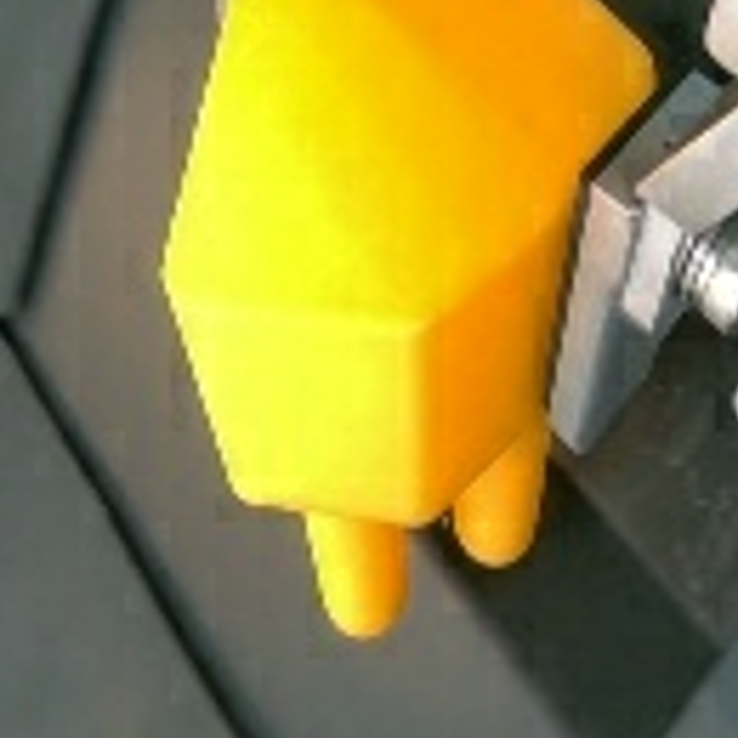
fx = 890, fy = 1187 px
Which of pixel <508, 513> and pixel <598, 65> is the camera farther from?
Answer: pixel <508, 513>
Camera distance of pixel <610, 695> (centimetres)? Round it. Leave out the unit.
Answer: 22
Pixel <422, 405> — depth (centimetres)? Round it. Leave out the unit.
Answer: 11
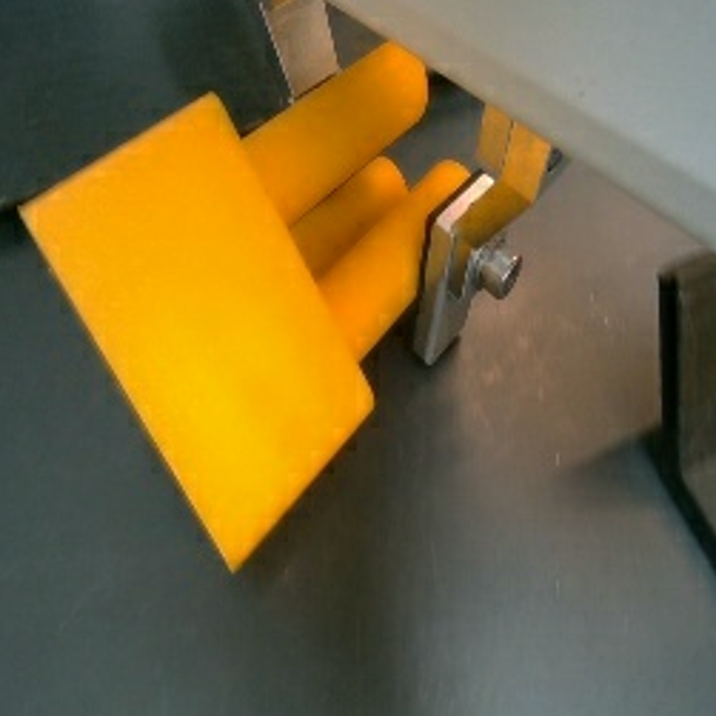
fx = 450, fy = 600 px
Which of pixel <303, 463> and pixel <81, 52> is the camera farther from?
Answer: pixel <81, 52>
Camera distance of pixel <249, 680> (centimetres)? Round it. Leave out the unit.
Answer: 10
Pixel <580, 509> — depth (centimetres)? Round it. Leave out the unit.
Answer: 12
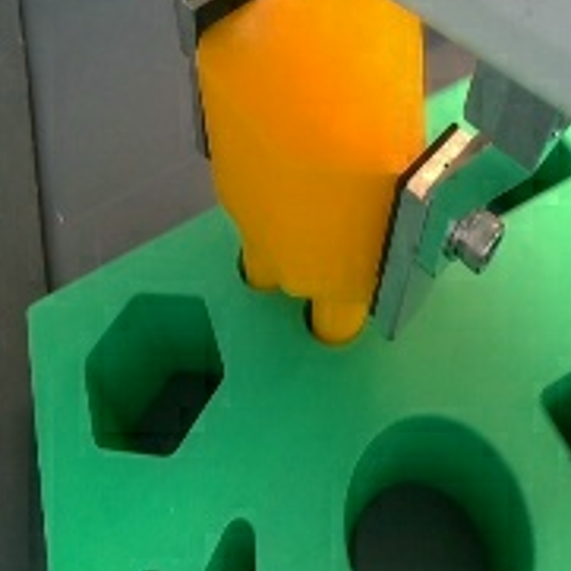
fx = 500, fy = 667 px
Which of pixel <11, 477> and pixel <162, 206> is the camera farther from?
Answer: pixel <162, 206>
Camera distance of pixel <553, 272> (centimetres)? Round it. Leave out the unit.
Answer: 17
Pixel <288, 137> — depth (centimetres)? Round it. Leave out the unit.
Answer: 12
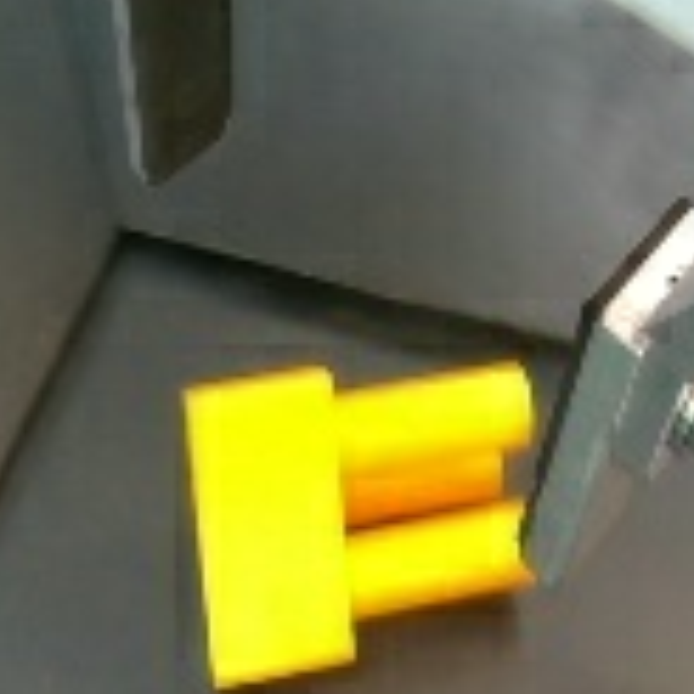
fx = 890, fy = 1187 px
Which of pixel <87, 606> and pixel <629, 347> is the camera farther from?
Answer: pixel <87, 606>
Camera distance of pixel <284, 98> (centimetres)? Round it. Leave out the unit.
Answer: 35
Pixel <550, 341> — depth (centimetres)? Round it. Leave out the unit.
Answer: 33
